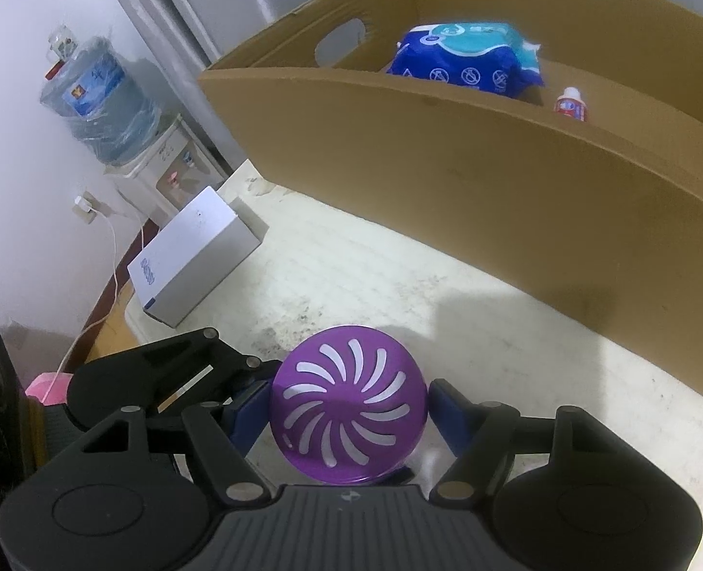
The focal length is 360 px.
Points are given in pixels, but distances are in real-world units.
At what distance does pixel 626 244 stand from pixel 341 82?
13.8cm

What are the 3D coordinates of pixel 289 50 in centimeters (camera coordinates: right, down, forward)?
(-5.1, -19.3, 25.1)

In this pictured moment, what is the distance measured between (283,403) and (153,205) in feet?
3.707

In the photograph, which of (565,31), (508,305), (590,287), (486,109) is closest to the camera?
(486,109)

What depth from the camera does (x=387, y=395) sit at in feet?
0.385

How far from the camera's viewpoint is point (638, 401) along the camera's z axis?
0.141 metres

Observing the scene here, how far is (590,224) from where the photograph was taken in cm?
12.1

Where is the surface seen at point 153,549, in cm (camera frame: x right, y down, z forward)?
(-3.0, 3.9, 3.8)

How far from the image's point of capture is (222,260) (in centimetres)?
25.8

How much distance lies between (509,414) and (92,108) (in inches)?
42.16

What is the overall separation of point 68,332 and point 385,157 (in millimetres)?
1379

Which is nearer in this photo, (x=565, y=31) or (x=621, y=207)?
(x=621, y=207)

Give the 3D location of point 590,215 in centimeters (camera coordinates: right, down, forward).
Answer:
(9.2, -2.8, 11.7)

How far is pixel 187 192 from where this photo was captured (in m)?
1.053

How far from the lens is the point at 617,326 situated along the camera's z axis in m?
0.151

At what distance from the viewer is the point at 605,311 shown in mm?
152

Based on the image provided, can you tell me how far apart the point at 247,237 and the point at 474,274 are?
161mm

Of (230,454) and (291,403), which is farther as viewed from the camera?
(291,403)

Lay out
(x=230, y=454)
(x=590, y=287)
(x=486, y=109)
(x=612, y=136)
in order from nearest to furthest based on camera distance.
1. (x=230, y=454)
2. (x=612, y=136)
3. (x=486, y=109)
4. (x=590, y=287)

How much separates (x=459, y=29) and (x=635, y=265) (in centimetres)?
24.8

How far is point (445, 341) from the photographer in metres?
0.195

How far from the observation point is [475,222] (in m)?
0.175

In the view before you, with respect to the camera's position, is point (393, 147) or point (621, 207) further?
point (393, 147)
